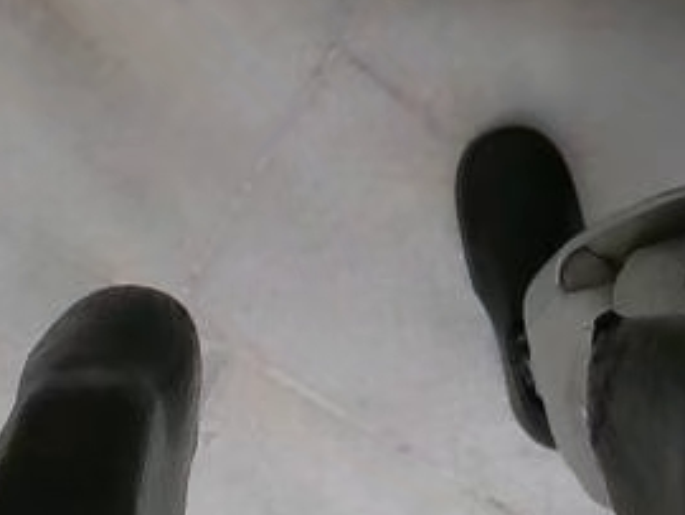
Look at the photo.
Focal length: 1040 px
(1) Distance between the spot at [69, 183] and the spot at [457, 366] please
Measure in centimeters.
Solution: They're about 27.1 cm apart.
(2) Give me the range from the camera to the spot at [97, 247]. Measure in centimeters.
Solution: It's roughly 65.7 cm from the lens.
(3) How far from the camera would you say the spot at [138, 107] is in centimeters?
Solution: Around 63.7 cm.
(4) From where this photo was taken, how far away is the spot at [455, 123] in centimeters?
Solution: Approximately 62.9 cm.
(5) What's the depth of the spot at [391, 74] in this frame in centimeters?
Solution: Looks like 62.5 cm.
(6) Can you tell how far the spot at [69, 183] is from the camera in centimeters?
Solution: The camera is 64.9 cm from the spot at [69, 183].
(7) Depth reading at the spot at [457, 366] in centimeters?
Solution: 66.0 cm, roughly.
